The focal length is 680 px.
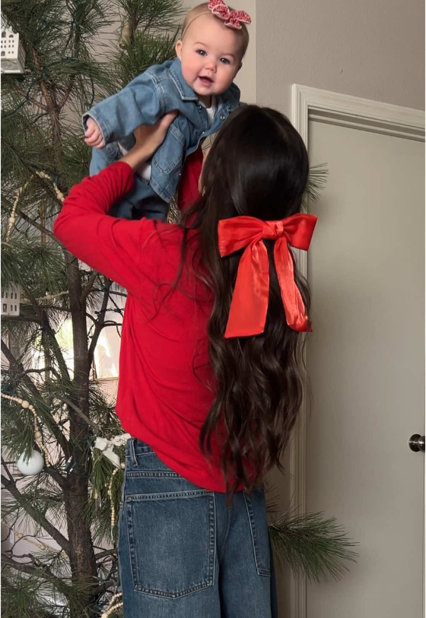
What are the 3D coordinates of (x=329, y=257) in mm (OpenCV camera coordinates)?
(361, -159, 2092)

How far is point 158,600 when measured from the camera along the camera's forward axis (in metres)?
1.01

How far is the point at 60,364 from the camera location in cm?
135

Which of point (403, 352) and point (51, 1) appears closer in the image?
point (51, 1)

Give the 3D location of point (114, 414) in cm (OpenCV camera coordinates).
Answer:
(-21, 22, 143)

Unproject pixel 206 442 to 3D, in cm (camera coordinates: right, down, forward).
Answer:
(-1, 21, 105)

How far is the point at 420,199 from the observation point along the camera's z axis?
2.31 m

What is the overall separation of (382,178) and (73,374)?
1.30 m

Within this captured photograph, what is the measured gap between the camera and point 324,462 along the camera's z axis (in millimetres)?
2092

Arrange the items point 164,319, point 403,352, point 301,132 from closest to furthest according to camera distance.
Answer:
point 164,319 < point 301,132 < point 403,352

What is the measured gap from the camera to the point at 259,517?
1140mm

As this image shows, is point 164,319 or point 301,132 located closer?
point 164,319

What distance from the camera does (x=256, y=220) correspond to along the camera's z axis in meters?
1.01

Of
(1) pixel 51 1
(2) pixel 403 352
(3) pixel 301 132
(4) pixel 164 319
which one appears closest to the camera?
(4) pixel 164 319

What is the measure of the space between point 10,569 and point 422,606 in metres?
1.50

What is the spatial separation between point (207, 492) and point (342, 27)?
1.53m

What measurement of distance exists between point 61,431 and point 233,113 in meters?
0.71

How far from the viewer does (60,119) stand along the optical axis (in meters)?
1.39

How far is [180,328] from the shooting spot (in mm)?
1033

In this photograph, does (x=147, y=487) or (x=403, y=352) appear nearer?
(x=147, y=487)

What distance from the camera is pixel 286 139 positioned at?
1014mm

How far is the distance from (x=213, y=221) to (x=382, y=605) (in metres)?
1.72

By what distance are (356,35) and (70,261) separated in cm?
125
